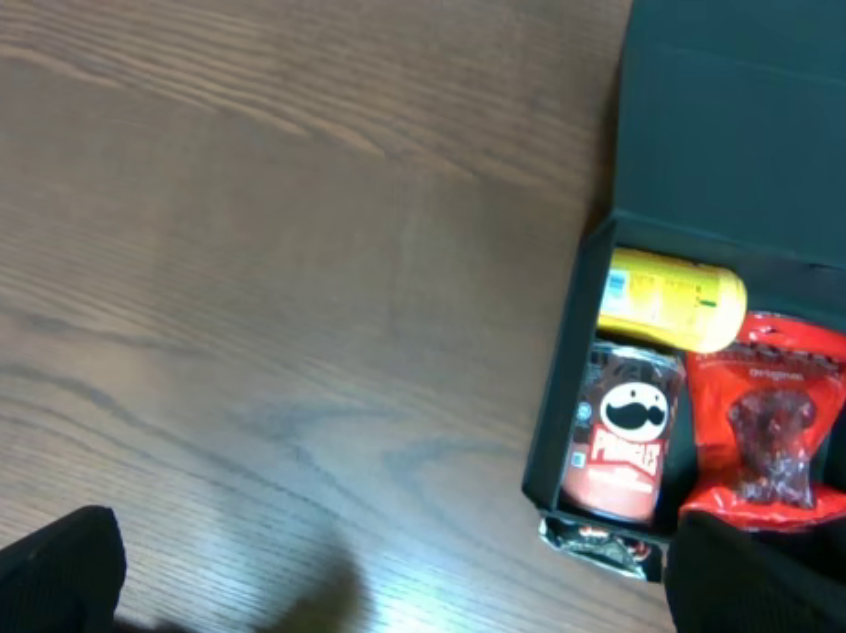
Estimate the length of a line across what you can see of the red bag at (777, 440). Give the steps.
True span ≈ 14.1 cm
Edges: (777, 315), (777, 529)
Span in the image = 529 - 315 = 214 px
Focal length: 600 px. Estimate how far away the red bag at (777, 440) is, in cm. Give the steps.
Distance from the camera = focal length × true span / span in the image = 600 × 14.1 / 214 = 39.5 cm
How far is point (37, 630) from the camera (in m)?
0.078
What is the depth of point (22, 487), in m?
0.444
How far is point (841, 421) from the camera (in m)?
0.398
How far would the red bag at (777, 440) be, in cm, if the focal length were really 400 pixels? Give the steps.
Distance from the camera = focal length × true span / span in the image = 400 × 14.1 / 214 = 26.4 cm
